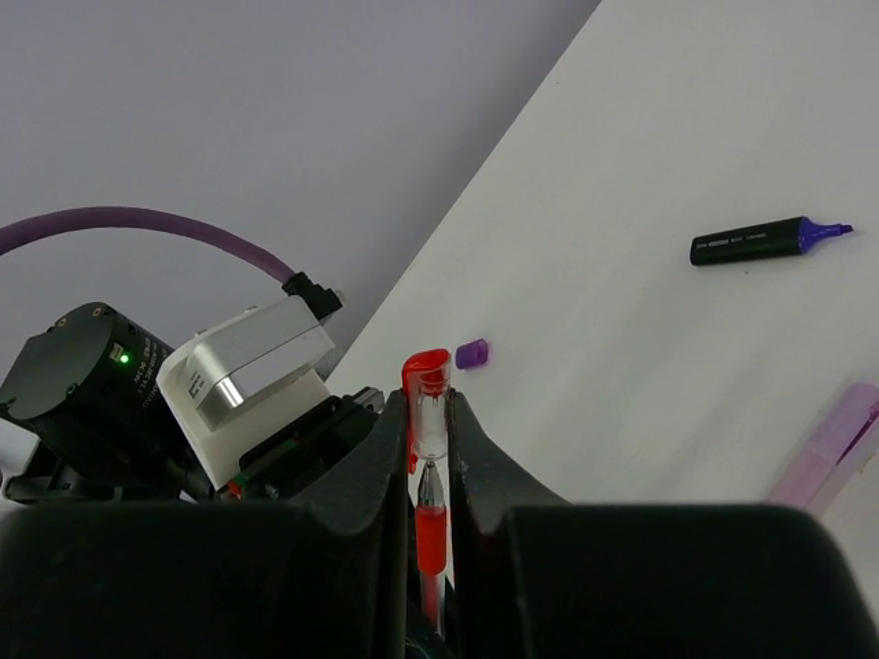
Operator: If you crop this photo a little at a time from the bottom edge, which of the small purple cap near column 473, row 353 or the dark purple-black pen near column 762, row 245 gets cut off first?
Robot: the small purple cap
Operator: If a depth cutoff kept only the closer of the small purple cap near column 473, row 353 and the pale pink pen near column 831, row 442, would the small purple cap near column 473, row 353 be cut out?
Robot: yes
Operator: Which of the pale pink pen near column 831, row 442 or the small purple cap near column 473, row 353 would a ball rolled straight from the camera at constant speed hit first, if aimed at each in turn?
Robot: the pale pink pen
Operator: Pushing the small purple cap near column 473, row 353 over toward the dark purple-black pen near column 762, row 245: left or right, camera view?
Robot: right
Operator: Compared with the pale pink pen near column 831, row 442, does the dark purple-black pen near column 762, row 245 have more room between it and the photo's top edge?
Robot: no
Operator: If a tape measure were stretched from the pale pink pen near column 831, row 442 to the small purple cap near column 473, row 353, which way would it unroll in the image, left or right?
Robot: left
